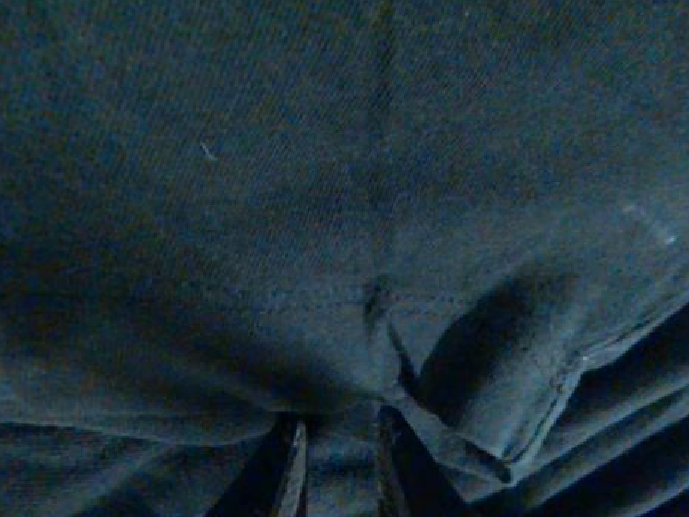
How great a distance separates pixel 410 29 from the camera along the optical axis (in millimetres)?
75

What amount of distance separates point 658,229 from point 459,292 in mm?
47

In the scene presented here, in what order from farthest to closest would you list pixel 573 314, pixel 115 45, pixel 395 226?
pixel 573 314 > pixel 395 226 > pixel 115 45

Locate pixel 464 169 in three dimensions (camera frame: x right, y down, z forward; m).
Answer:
(0.022, -0.016, 0.088)

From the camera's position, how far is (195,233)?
0.267 feet

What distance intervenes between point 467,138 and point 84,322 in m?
0.073

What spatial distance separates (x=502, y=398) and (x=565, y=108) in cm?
6.2

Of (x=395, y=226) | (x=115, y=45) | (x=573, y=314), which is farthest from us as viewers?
(x=573, y=314)

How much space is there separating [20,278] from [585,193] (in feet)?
0.340

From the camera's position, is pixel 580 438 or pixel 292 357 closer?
pixel 292 357

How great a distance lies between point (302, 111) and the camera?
0.077m

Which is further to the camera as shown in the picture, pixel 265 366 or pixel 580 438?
pixel 580 438

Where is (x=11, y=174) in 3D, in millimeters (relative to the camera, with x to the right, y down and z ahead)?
(-49, -12, 71)

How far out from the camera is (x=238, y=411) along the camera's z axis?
0.093 metres

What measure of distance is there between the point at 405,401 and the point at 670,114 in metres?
0.078

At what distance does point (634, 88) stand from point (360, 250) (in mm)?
59

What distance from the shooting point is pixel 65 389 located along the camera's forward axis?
82 mm

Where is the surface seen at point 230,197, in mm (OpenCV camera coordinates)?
(-19, -10, 80)

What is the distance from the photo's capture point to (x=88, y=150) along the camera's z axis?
71 mm

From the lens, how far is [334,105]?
0.078m

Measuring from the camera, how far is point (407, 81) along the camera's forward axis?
3.09 inches

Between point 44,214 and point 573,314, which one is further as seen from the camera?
point 573,314

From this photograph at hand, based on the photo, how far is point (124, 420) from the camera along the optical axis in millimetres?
88
